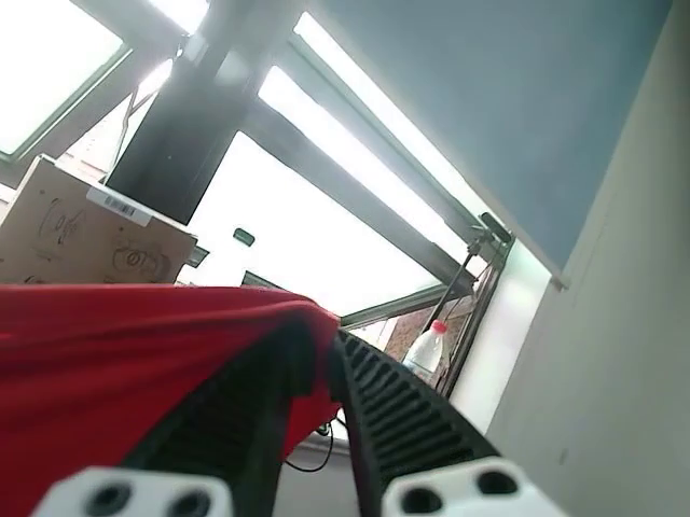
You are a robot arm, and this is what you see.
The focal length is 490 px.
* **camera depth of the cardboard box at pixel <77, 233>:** 49.5 centimetres
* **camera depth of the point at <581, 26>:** 74.7 centimetres
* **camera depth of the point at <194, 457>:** 8.4 centimetres
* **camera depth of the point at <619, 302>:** 82.1 centimetres
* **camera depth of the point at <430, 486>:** 7.4 centimetres
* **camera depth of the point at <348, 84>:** 60.7 centimetres
